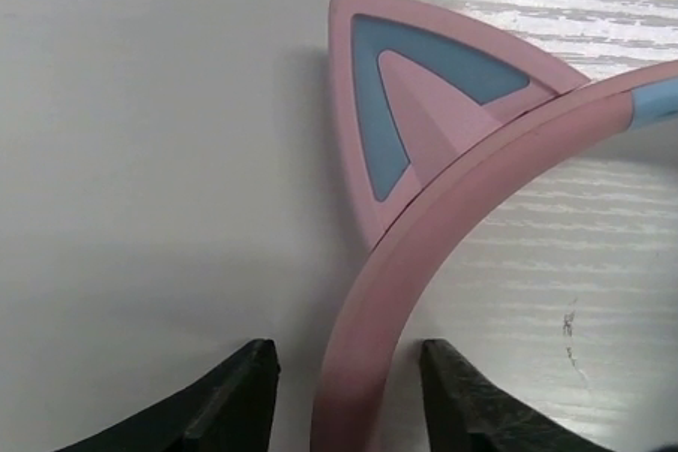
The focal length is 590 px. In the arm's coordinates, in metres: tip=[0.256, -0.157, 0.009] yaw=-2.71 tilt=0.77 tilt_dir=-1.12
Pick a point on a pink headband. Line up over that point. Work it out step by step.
Pink headband: at (452, 111)
Going straight down, the gripper lands at: (346, 349)
Gap right in the image ~ 0.023 m
Gap up in the image ~ 0.054 m
Image right, in the arm's axes = (cos(yaw), sin(yaw)) = (cos(-2.71), sin(-2.71)) = (-0.908, -0.418)
Image up, in the arm's axes = (-sin(yaw), cos(yaw)) = (0.418, -0.908)
Move = gap right * image right + gap up * image up = 0.023 * (-0.908, -0.418) + 0.054 * (0.418, -0.908) = (0.002, -0.059) m
New position = tip + move = (0.256, -0.157) + (0.002, -0.059) = (0.258, -0.216) m
Length of the move = sqrt(0.002**2 + (-0.059)**2) = 0.059 m
Lined up to begin with (within 0.02 m)? 0.059 >= 0.02, so no
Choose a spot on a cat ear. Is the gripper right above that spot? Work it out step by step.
Cat ear: at (430, 78)
Going straight down, the gripper lands at: (346, 349)
Gap right in the image ~ 0.018 m
Gap up in the image ~ 0.061 m
Image right, in the arm's axes = (cos(yaw), sin(yaw)) = (cos(-2.71), sin(-2.71)) = (-0.908, -0.418)
Image up, in the arm's axes = (-sin(yaw), cos(yaw)) = (0.418, -0.908)
Move = gap right * image right + gap up * image up = 0.018 * (-0.908, -0.418) + 0.061 * (0.418, -0.908) = (0.009, -0.063) m
New position = tip + move = (0.256, -0.157) + (0.009, -0.063) = (0.265, -0.220) m
Length of the move = sqrt(0.009**2 + (-0.063)**2) = 0.064 m
Lined up (within 0.02 m)? 0.064 >= 0.02, so no
